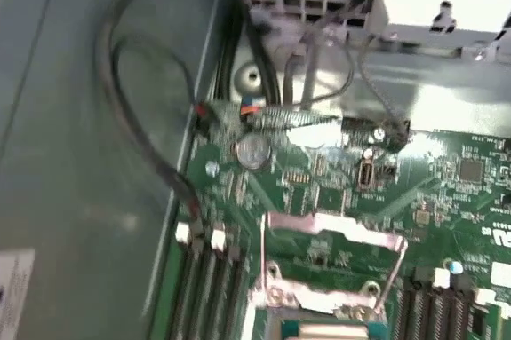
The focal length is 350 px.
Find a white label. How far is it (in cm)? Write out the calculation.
Location: (507, 274)
Edges: (503, 287), (507, 263)
Span in the image = √((507 - 503)² + (287 - 263)²) = 24 px
True span ≈ 1.3 cm
Distance from the camera = focal length · true span / span in the image = 350 · 1.3 / 24 = 19.0 cm
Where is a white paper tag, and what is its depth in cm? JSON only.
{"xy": [4, 301], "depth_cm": 10.1}
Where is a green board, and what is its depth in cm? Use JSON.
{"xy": [447, 193], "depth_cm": 19.5}
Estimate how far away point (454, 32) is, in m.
0.127
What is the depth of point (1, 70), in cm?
8.9
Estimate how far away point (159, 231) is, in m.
0.199
